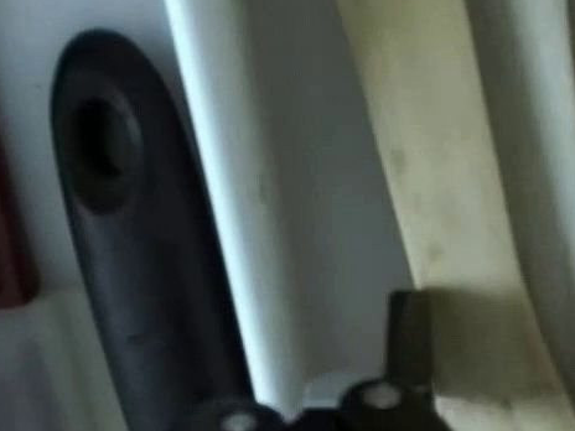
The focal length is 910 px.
Estimate how far from the lens the black handle @ <134, 233> is. I need it in cm. Use a full sentence.
The black handle @ <134, 233> has a depth from the camera of 17.8 cm.

How far do you reckon the black handle @ <134, 233> is from the pale wooden handle @ <414, 83> in cm? Use a full sentence.
The distance separating the black handle @ <134, 233> and the pale wooden handle @ <414, 83> is roughly 6.0 cm.

Camera-to-surface at <348, 216> range in cm? Use a full sentence.
Measured from the camera, the surface at <348, 216> is 18.8 cm away.

Distance of the surface at <262, 368> relative to the surface at <348, 216> in cm? Use a full sentence.
The straight-line distance between the surface at <348, 216> and the surface at <262, 368> is 3.7 cm.

